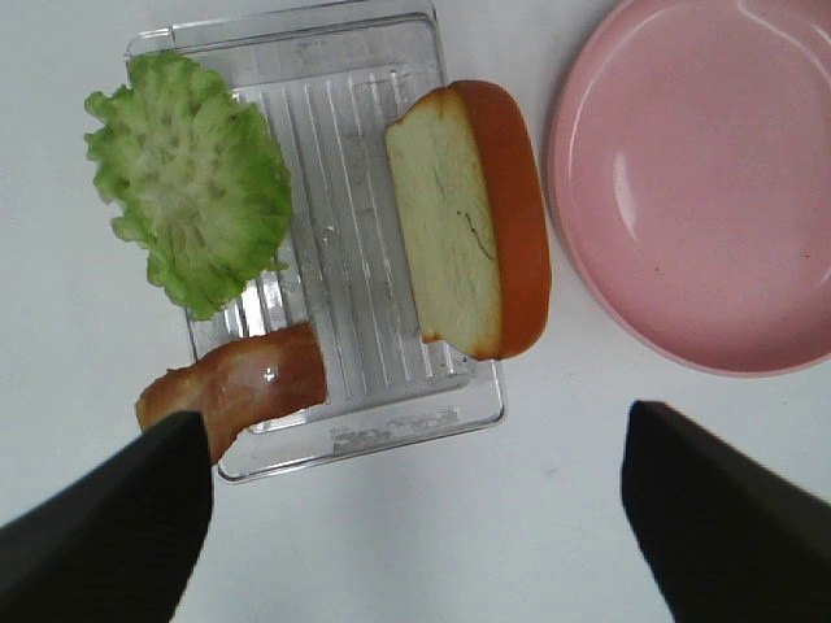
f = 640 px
In the wrist camera view, aligning the jaws with the tray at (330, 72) takes a move of 0.038m to the left and 0.057m up.
Only counting the approach direction, the plate at (691, 142) is forward of the fingertip plane by 0.243m.
For pointing at the plate at (691, 142), the required shift in the wrist image is up.
